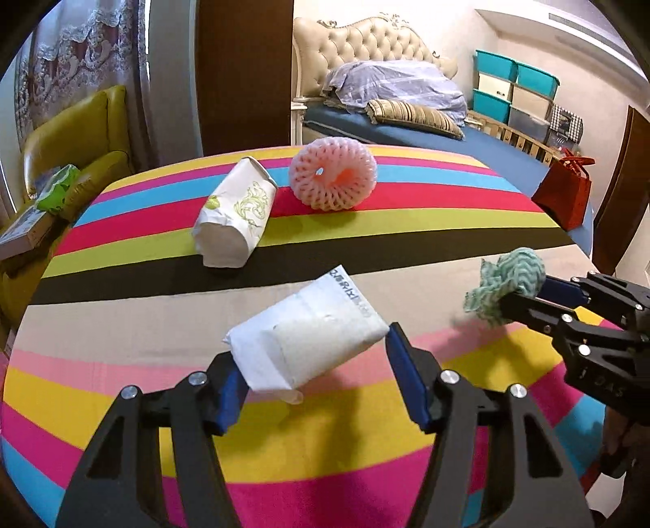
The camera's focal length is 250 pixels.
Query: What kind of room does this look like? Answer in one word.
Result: Bedroom
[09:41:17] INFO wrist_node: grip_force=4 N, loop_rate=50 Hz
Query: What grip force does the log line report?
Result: The log line reports a grip force of 4 N.
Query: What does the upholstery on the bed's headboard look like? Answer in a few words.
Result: Cream, button-tufted padding
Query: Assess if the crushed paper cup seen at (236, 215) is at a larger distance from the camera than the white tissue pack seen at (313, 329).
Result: yep
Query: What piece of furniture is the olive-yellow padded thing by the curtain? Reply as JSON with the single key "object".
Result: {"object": "armchair"}
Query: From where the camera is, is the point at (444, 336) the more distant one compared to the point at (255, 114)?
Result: nope
